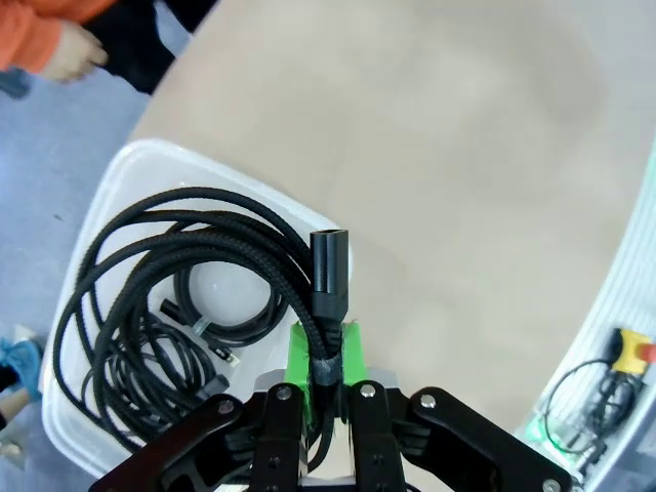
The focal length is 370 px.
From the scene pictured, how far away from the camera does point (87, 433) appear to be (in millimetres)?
306

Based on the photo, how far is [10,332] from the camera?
4.171 feet

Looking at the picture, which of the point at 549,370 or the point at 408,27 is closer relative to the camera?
the point at 408,27

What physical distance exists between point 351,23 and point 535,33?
0.24m

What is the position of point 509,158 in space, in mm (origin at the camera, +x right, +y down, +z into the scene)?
(211, -109, 382)

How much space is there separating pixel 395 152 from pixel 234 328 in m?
0.24

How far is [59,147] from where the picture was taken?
3.948 feet

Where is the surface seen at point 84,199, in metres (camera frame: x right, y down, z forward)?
(-0.940, -0.210, 1.228)

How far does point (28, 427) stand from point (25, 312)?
67.6 cm

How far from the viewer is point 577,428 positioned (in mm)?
574

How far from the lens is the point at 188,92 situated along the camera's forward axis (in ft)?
1.18

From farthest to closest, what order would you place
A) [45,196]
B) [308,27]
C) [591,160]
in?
[45,196]
[591,160]
[308,27]

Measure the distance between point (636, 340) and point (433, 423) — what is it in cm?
71.2

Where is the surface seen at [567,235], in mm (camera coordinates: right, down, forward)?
(300, -22, 395)

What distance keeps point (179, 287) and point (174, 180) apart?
4.05 inches

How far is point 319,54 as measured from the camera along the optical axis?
36.2 cm

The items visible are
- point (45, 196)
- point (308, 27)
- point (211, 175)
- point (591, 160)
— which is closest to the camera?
point (211, 175)

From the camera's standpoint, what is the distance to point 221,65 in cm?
35.9

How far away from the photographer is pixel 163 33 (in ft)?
3.63

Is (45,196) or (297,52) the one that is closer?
(297,52)

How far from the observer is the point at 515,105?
37.5 cm

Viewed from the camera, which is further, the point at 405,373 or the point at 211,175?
the point at 405,373

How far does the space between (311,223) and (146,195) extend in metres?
0.16
